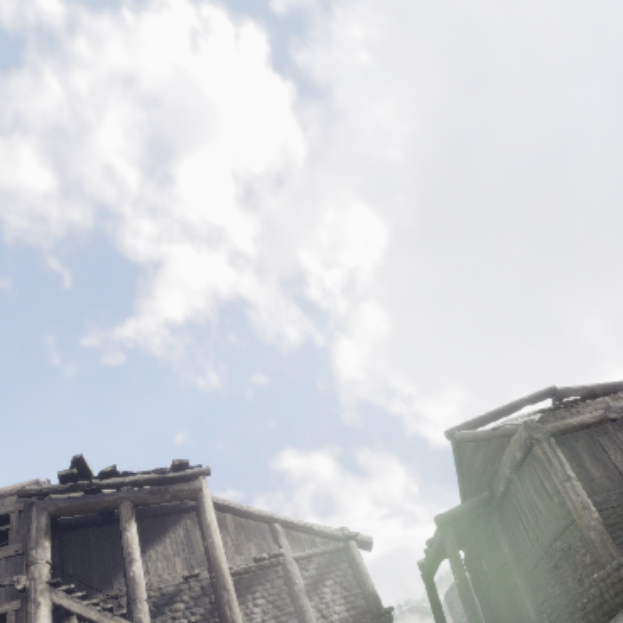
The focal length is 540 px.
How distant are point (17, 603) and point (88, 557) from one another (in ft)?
10.5

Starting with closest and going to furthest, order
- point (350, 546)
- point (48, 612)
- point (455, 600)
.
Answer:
point (48, 612) < point (350, 546) < point (455, 600)

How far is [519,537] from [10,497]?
15475mm

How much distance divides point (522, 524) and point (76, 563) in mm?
14011

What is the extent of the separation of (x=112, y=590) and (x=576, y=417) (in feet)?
49.2

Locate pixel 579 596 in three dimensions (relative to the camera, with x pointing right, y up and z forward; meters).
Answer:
(7.29, -7.77, 12.93)

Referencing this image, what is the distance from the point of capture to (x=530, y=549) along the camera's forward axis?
15.3 metres

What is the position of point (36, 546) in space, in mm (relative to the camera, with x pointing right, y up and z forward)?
(-7369, -6473, 14768)

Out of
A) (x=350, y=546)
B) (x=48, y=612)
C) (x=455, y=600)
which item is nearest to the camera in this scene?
(x=48, y=612)

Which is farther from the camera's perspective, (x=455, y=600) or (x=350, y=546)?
(x=455, y=600)

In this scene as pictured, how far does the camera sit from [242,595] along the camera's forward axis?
16.8 metres

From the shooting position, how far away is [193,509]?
1869 cm

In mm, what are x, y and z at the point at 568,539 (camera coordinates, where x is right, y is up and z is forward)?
(7012, -6247, 13262)

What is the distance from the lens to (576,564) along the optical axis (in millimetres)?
12952

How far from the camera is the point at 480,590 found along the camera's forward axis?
19711 millimetres

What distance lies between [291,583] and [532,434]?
30.9ft

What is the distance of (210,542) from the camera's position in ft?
51.7

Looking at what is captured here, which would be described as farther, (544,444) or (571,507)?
(544,444)

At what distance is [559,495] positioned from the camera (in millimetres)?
13473

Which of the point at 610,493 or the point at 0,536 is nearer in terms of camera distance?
the point at 610,493

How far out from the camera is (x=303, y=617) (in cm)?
1635

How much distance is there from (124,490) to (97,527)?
93.3 inches

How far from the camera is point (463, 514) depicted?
17.7 meters
